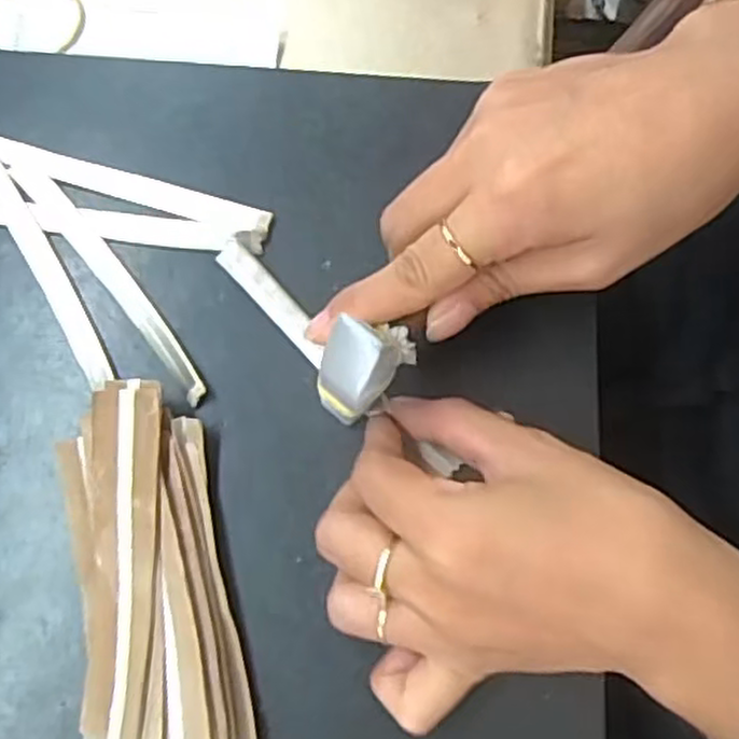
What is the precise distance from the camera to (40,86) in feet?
1.060

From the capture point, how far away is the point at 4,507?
0.948 ft

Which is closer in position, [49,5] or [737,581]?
[737,581]

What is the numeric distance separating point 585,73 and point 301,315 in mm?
132

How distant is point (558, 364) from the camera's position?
0.314 metres

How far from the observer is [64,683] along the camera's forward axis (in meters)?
0.280

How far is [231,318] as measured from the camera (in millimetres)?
306

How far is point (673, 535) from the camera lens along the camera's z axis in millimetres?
234

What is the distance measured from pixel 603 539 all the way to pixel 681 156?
114mm

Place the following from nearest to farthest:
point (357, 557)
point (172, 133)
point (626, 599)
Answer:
point (626, 599) < point (357, 557) < point (172, 133)

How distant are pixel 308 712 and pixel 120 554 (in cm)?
8.7

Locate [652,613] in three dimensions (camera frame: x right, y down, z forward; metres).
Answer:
(0.081, 0.070, 0.229)

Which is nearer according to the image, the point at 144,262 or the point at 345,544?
the point at 345,544

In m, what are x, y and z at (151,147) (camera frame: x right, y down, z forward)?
(-0.091, -0.093, 0.320)

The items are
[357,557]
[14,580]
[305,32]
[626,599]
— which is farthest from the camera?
[305,32]

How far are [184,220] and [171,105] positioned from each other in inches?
2.16

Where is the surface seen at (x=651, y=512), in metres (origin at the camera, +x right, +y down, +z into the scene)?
(0.084, 0.042, 0.236)

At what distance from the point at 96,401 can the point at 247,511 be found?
0.069m

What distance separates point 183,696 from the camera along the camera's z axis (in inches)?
10.15

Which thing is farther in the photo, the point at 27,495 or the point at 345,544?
the point at 27,495

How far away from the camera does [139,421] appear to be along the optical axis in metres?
0.277

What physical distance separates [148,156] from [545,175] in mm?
173

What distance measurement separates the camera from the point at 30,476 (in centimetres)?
29.2
